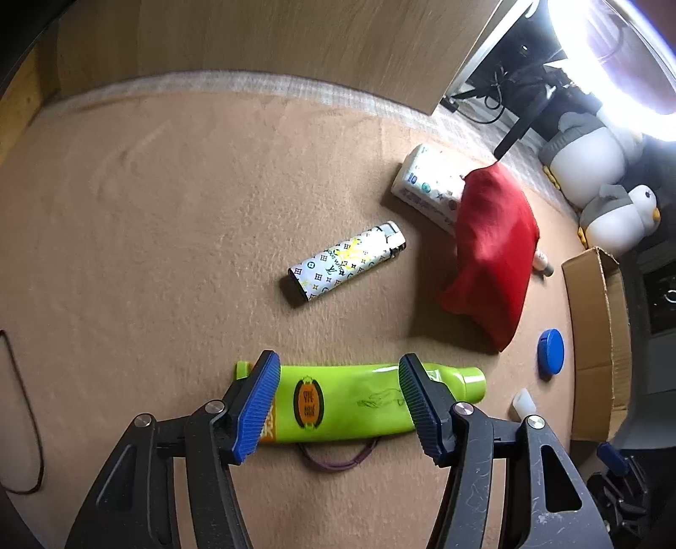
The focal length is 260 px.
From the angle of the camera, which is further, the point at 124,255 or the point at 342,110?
the point at 342,110

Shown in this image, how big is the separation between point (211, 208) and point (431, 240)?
0.609 feet

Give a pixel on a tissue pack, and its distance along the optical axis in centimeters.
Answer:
(427, 186), 20.7 centimeters

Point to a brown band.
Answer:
(35, 429)

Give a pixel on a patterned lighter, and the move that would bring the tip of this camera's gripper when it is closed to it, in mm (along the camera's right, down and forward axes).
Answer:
[347, 262], offset (6, -46, 50)

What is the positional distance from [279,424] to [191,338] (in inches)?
3.08

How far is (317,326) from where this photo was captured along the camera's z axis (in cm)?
17.1

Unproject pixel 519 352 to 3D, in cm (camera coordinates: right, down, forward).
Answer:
(19.0, 7.9, 21.9)

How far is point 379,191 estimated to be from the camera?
0.222 metres

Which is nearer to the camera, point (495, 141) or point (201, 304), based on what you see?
point (201, 304)

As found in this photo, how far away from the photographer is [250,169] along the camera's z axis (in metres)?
0.193

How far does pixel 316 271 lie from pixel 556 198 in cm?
57.3

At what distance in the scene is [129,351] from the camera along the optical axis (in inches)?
5.00

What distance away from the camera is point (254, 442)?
0.073 meters

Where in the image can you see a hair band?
(338, 460)

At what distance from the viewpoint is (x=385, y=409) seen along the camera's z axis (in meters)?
0.138

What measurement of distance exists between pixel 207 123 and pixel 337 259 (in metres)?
0.188

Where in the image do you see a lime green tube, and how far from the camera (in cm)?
(359,401), 13.6 cm

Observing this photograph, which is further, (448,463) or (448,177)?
(448,177)

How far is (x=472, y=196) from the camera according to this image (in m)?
0.186

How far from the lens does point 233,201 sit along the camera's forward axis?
180mm

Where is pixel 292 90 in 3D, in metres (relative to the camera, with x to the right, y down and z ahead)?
(-0.067, -0.272, 0.299)
